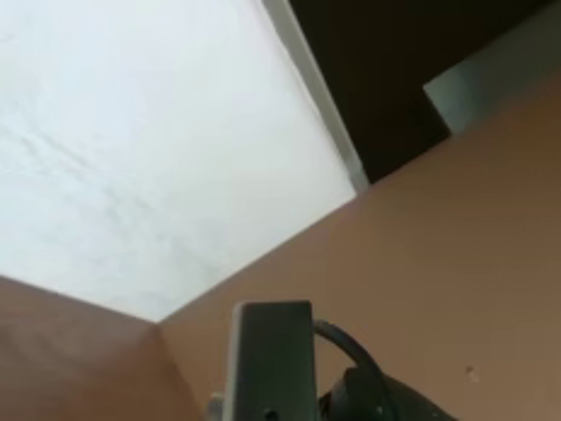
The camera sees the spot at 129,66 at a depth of sixty-three centimetres.
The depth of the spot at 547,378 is ninety-five centimetres.
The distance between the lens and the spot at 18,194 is seventy centimetres.
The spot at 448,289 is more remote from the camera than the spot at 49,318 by seventeen centimetres.
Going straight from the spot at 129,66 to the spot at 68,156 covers eleven centimetres.
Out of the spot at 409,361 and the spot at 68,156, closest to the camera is the spot at 68,156.
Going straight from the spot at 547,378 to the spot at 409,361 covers seventeen centimetres.
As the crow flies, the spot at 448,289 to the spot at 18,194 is fifty-seven centimetres.
